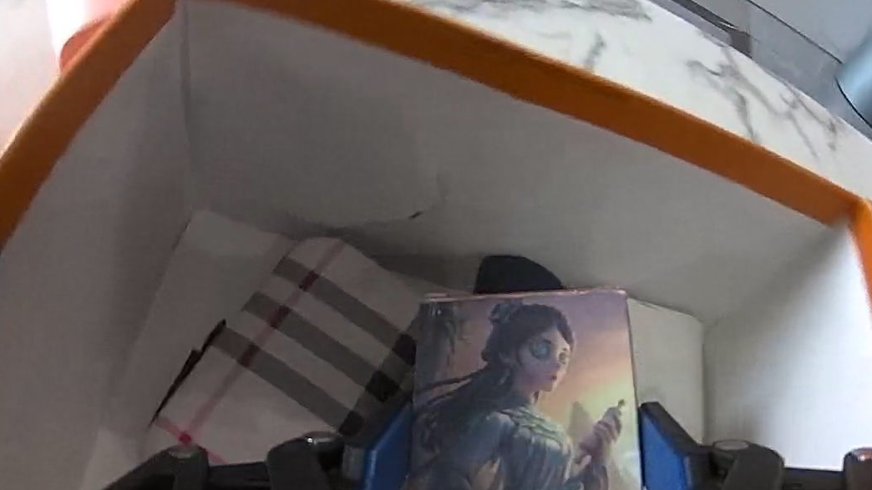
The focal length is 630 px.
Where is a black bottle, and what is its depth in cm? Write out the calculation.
Location: (518, 275)
Edges: (476, 275), (551, 271)
Size in the image = √((551 - 476)² + (275 - 271)²) = 75 px
True size ≈ 2.7 cm
Distance = focal length · true size / size in the image = 630 · 2.7 / 75 = 22.7 cm
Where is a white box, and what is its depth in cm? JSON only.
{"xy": [672, 330], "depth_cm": 23.1}
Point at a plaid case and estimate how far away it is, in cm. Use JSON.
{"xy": [321, 338], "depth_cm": 18.9}
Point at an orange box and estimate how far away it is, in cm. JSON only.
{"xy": [505, 54], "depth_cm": 15.2}
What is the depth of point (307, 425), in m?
0.175
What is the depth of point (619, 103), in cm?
16.0
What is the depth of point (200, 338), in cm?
19.2
